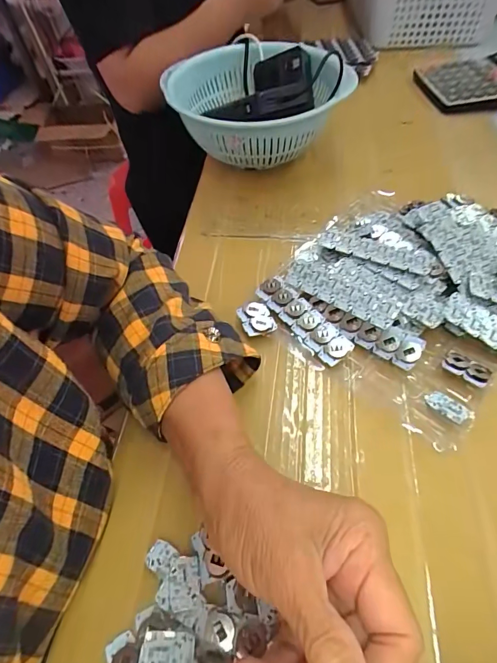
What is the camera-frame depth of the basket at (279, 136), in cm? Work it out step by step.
Edges: (159, 84), (357, 84)
Real span across the line of sight ~ 25.7 cm
Span in the image = 357 - 159 = 198 px
Focal length ~ 380 px
Distance from the camera = focal length * real span / span in the image = 380 * 25.7 / 198 = 49.3 cm
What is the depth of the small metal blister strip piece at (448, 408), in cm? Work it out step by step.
Edges: (425, 394), (469, 420)
Real span across the line of sight ~ 4.0 cm
Span in the image = sqrt((469 - 425)**2 + (420 - 394)**2) = 51 px
Distance from the camera = focal length * real span / span in the image = 380 * 4.0 / 51 = 29.8 cm
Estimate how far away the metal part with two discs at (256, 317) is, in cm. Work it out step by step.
Edges: (248, 303), (264, 335)
Real span across the line of sight ~ 3.4 cm
Span in the image = sqrt((264 - 248)**2 + (335 - 303)**2) = 36 px
Distance from the camera = focal length * real span / span in the image = 380 * 3.4 / 36 = 35.9 cm
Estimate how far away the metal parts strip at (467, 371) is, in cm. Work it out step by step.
Edges: (443, 358), (489, 380)
Real span across the line of sight ~ 4.3 cm
Span in the image = sqrt((489 - 443)**2 + (380 - 358)**2) = 51 px
Distance from the camera = focal length * real span / span in the image = 380 * 4.3 / 51 = 32.0 cm
